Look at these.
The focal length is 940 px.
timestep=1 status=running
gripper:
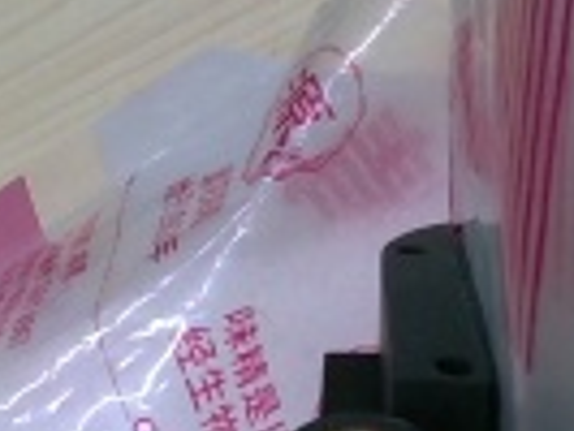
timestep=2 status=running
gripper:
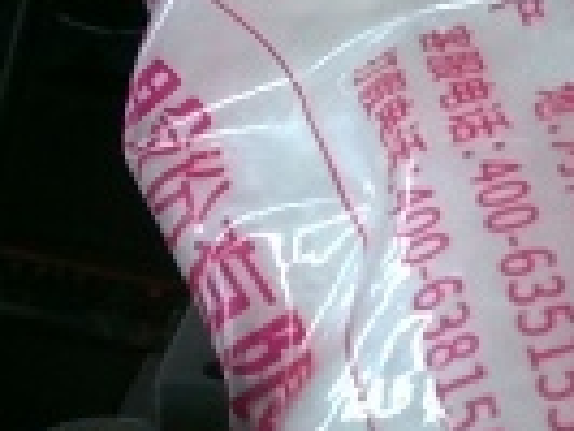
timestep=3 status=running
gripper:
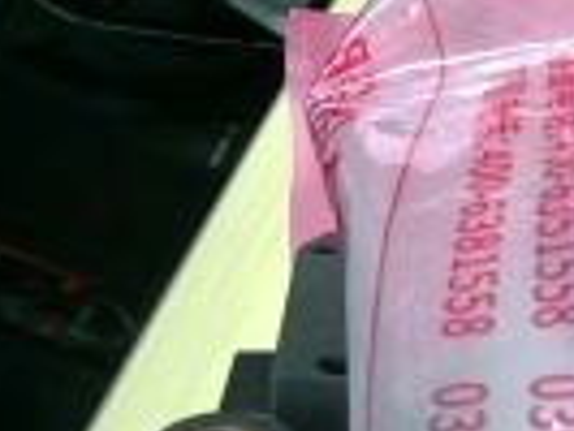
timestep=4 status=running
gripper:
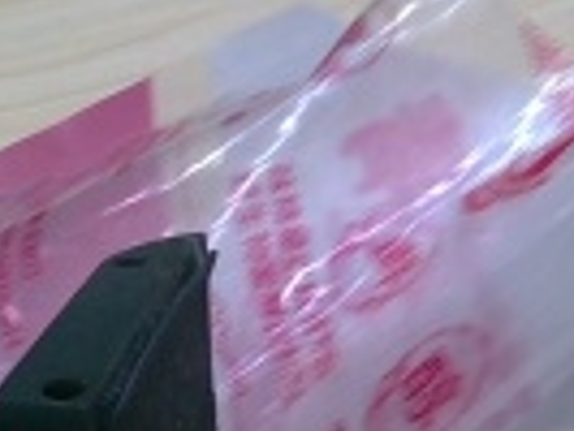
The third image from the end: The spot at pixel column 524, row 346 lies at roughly 0.063 m from the camera.
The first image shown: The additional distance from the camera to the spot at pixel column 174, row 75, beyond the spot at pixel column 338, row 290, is 0.067 m.
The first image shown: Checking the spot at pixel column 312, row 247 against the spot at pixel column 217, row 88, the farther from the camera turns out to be the spot at pixel column 217, row 88.
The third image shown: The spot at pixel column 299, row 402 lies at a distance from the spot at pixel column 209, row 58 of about 2.009 m.
